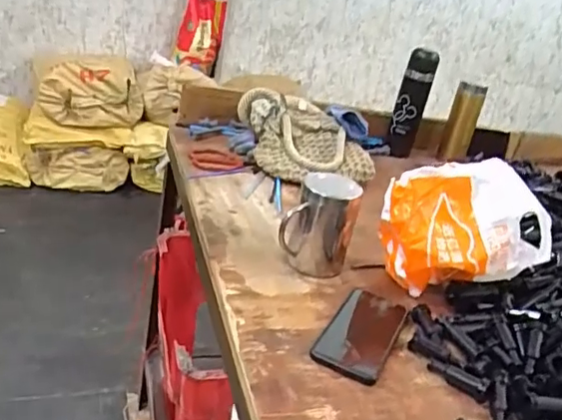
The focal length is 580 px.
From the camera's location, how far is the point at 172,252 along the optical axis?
3.762 ft

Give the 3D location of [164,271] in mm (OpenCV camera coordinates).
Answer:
(-234, 124, 1157)

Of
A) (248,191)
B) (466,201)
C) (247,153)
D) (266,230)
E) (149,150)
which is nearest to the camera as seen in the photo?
(466,201)

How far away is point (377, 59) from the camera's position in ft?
8.671

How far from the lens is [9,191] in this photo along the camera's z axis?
2230 millimetres

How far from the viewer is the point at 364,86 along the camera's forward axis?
2.690 m

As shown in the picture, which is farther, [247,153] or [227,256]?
[247,153]

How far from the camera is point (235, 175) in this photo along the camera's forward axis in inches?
39.69

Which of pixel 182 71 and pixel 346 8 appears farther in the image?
pixel 346 8

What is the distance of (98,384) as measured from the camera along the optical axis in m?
1.465

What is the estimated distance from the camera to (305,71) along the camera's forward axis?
2.651 meters

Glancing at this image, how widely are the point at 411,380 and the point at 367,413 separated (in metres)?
0.084

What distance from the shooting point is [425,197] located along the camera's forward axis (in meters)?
0.697

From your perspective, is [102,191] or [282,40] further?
[282,40]

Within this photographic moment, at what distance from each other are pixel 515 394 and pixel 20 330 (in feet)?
4.473

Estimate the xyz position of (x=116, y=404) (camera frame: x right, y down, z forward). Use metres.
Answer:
(-0.402, 0.476, 1.410)

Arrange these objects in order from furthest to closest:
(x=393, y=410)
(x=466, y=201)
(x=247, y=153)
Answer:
(x=247, y=153)
(x=466, y=201)
(x=393, y=410)

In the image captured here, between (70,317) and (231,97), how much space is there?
2.954 ft

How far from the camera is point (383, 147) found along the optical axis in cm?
122.3

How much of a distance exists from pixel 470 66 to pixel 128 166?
1665mm

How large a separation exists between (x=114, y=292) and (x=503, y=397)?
141.6cm

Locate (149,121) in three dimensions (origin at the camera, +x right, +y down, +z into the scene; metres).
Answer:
(-0.501, -0.338, 2.198)

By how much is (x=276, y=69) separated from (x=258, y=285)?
2.067 metres
